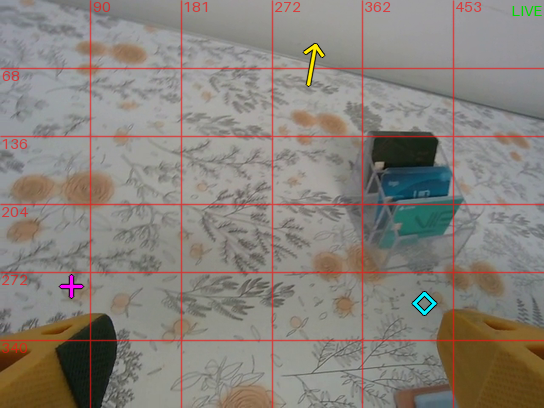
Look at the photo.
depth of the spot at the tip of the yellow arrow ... 54.8 cm
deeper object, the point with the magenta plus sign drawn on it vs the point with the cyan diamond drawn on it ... the point with the cyan diamond drawn on it
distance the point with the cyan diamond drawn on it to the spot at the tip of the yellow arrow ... 43.0 cm
